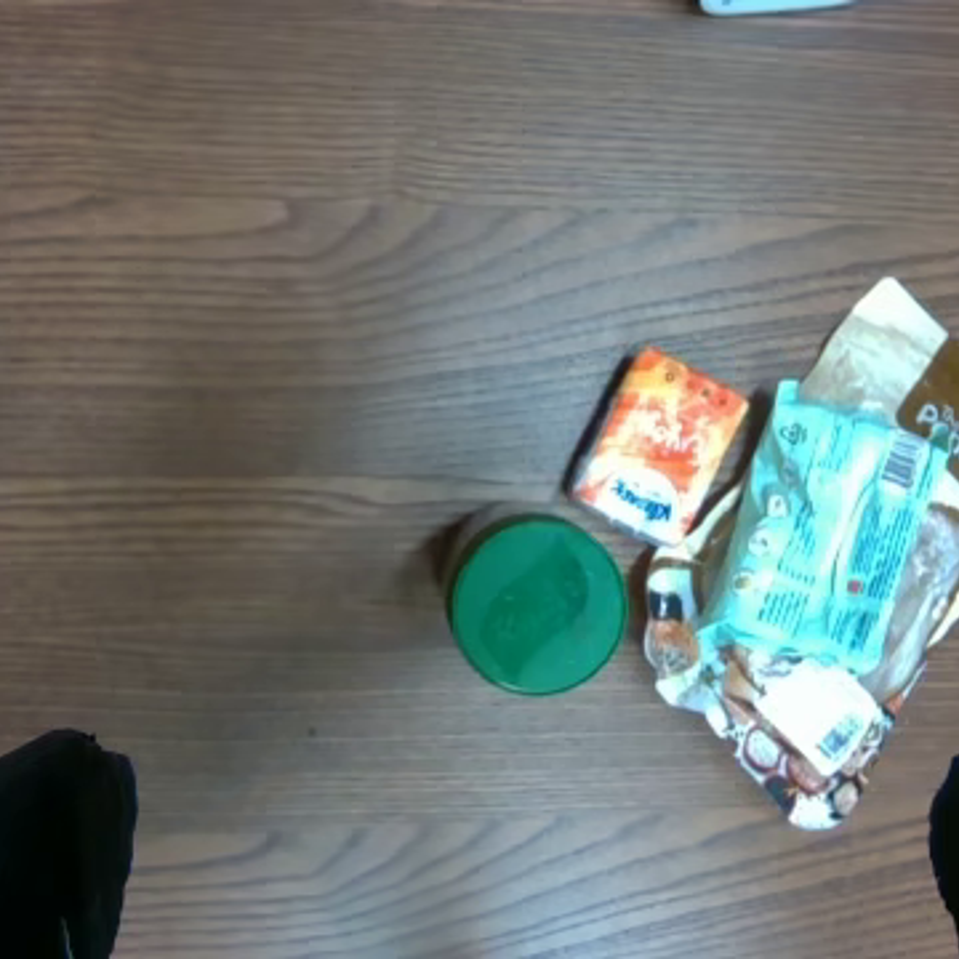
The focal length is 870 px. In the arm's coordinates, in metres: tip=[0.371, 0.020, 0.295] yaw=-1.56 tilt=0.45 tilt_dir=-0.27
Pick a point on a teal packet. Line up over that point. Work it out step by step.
Teal packet: pixel (845, 470)
Spot straight below the gripper: (433, 539)
Gap right in the picture ≈ 0.175 m
Gap up in the picture ≈ 0.035 m
Picture right, in the arm's axes = (cos(yaw), sin(yaw)) = (cos(-1.56), sin(-1.56)) = (0.011, -1.000)
Picture up, in the arm's axes = (-sin(yaw), cos(yaw)) = (1.000, 0.011)
Move = gap right · picture right + gap up · picture up = 0.175 · (0.011, -1.000) + 0.035 · (1.000, 0.011) = (0.037, -0.175) m
Target = tip + move = (0.371, 0.020) + (0.037, -0.175) = (0.408, -0.155) m
Length of the move = √(0.037² + (-0.175)²) = 0.179 m
Lined up before the move (within 0.02 m)? 0.179 ≥ 0.02, so no
